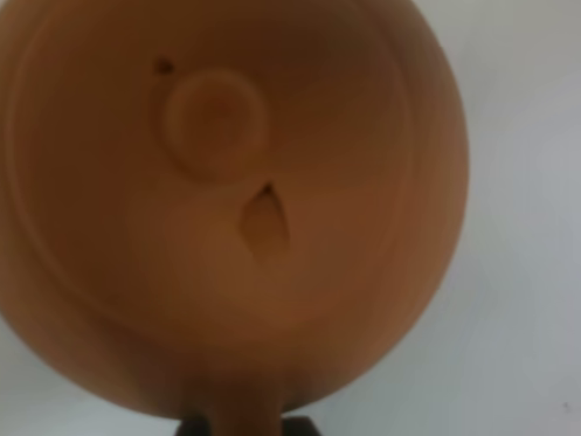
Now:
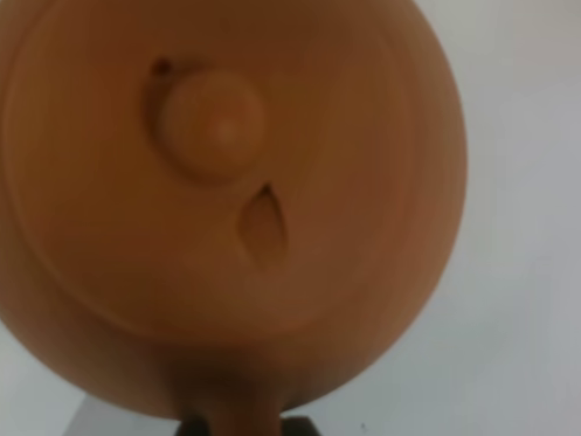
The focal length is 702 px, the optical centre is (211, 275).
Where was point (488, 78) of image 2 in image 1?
out of view
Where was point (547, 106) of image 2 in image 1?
out of view
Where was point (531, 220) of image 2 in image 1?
out of view
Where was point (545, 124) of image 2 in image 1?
out of view
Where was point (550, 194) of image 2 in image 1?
out of view
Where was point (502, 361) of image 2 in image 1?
out of view
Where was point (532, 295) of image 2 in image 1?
out of view
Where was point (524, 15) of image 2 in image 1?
out of view
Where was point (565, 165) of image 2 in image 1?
out of view
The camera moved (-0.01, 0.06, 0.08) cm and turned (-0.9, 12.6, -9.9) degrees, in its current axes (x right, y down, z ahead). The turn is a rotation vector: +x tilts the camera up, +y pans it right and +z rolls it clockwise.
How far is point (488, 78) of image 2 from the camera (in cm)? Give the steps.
In image 1: out of view, so can't triangulate
Estimated depth ≈ 27.5 cm
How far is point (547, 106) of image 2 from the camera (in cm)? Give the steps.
In image 1: out of view, so can't triangulate
Estimated depth ≈ 28.0 cm
